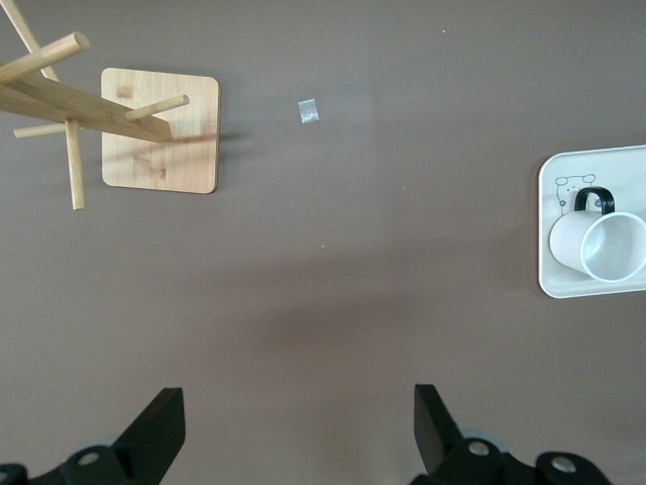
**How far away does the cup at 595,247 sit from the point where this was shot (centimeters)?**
59.2

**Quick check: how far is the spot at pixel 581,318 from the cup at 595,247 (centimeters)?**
11.5

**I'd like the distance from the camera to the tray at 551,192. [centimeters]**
57.7

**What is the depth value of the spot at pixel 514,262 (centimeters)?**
59.5

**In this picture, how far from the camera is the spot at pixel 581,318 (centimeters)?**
61.2

